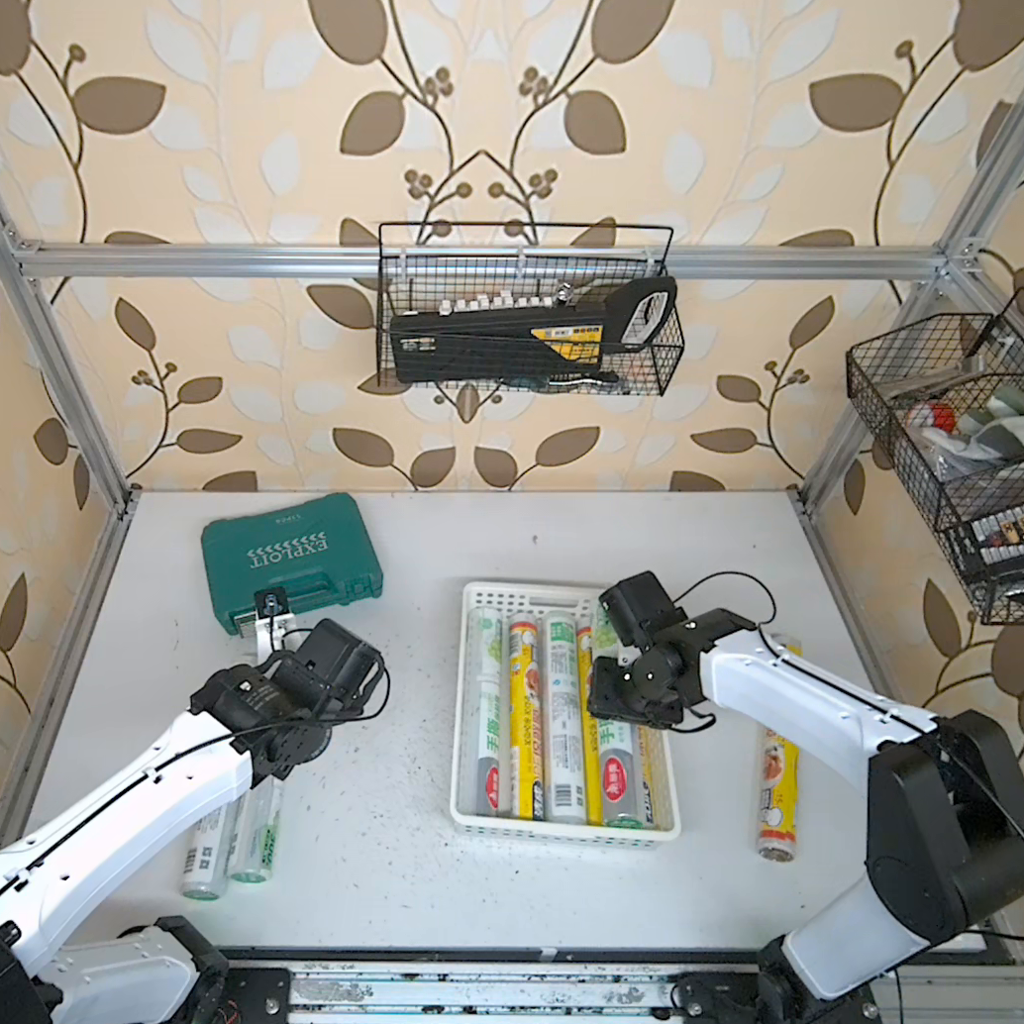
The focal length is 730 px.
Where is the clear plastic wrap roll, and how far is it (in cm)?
(204, 875), 80.8 cm
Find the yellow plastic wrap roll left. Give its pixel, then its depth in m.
(527, 649), 0.993 m
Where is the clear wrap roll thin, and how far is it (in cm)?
(255, 815), 84.5 cm
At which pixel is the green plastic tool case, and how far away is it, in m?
(318, 552), 1.083 m
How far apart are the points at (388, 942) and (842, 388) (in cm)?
85.2
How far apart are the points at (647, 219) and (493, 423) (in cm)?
35.7
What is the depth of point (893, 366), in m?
0.879
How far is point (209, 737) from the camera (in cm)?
51.5
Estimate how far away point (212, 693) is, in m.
0.554
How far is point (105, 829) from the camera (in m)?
0.459
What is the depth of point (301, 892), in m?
0.834
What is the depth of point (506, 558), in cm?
120.6
